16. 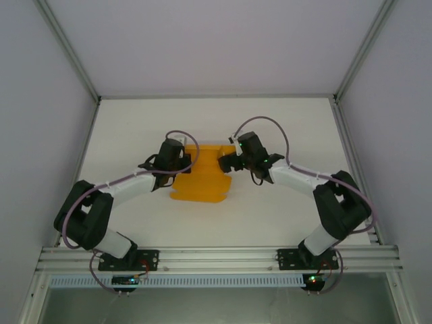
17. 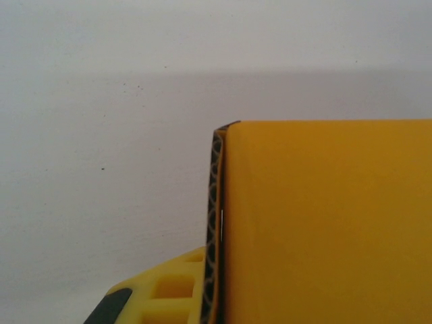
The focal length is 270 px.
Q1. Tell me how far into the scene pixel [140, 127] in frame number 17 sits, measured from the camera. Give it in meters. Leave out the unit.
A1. 0.183

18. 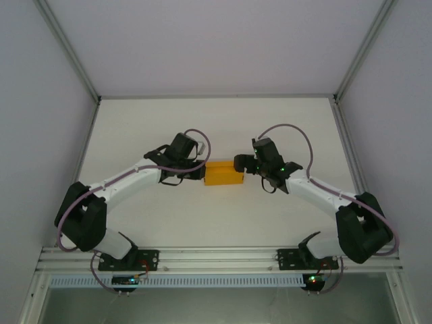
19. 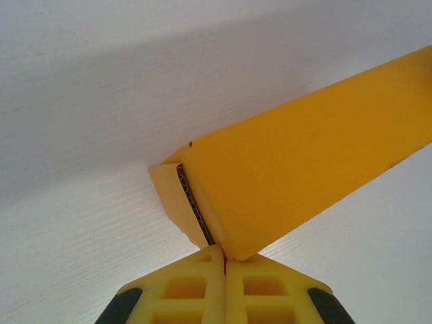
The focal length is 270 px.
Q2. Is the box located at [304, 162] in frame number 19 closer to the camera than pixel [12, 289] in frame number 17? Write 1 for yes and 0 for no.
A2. 1

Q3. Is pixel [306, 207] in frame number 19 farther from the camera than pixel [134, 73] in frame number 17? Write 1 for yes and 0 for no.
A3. 0

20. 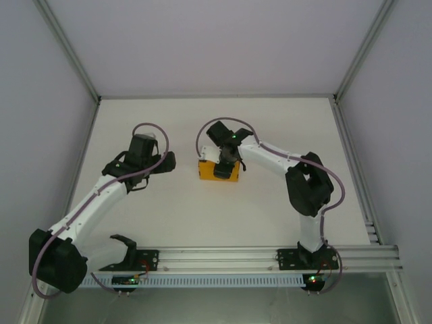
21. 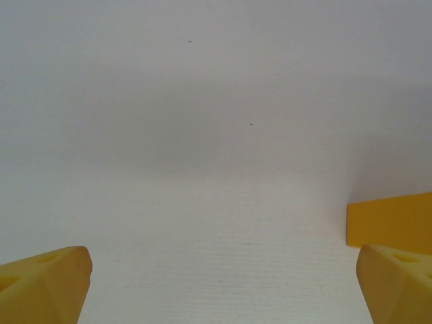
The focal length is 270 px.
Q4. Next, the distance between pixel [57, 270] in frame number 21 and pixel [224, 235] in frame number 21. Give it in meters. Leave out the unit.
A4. 0.177

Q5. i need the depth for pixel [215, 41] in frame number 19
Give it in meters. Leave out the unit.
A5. 0.202

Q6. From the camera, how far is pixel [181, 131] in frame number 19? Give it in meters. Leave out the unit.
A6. 0.191

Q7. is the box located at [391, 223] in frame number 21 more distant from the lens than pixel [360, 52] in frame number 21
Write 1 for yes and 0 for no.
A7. 0

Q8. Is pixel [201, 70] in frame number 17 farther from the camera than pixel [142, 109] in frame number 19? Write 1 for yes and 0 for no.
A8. 1

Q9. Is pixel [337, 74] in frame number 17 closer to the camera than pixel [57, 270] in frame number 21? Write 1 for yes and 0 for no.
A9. 0

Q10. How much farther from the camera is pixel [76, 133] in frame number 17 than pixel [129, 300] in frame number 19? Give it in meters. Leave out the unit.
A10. 0.112

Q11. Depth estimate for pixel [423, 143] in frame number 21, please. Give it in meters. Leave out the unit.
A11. 0.294

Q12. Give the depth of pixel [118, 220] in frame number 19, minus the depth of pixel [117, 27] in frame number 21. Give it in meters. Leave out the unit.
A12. -0.100

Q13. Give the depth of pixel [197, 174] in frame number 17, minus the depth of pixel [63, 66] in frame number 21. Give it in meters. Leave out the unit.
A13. -0.076

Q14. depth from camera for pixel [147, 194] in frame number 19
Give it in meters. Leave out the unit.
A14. 0.181

